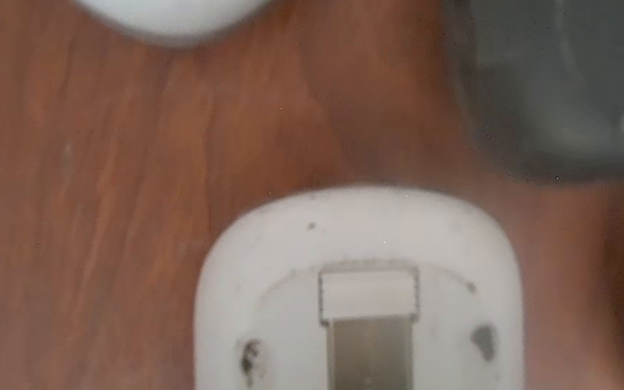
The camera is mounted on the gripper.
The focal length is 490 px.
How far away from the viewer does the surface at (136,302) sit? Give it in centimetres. roughly 10.1 cm
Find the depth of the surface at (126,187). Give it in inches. roughly 3.9 in
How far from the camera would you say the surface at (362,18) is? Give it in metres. roughly 0.092 m
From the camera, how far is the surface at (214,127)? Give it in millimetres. roughly 96 mm
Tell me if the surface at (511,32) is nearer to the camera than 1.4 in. no
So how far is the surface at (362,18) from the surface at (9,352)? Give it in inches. roughly 3.6 in
